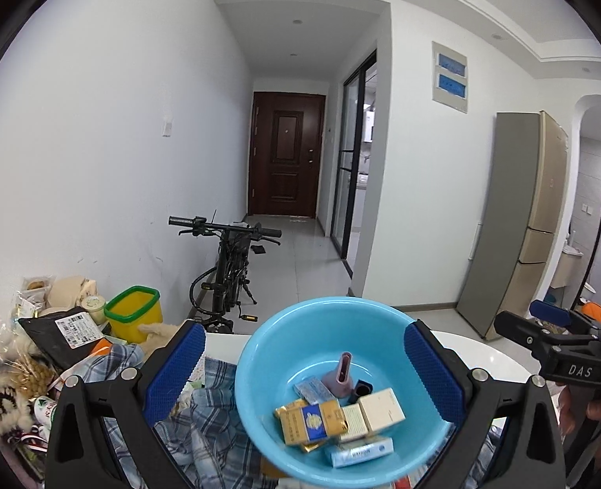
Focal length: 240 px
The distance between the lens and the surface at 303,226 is 3.89 metres.
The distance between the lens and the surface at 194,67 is 1.14 metres.
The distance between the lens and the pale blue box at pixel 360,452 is 0.22 metres.
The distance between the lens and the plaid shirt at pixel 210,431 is 0.23 metres.
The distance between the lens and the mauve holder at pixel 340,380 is 0.34 metres.
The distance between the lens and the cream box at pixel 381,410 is 0.28 metres.
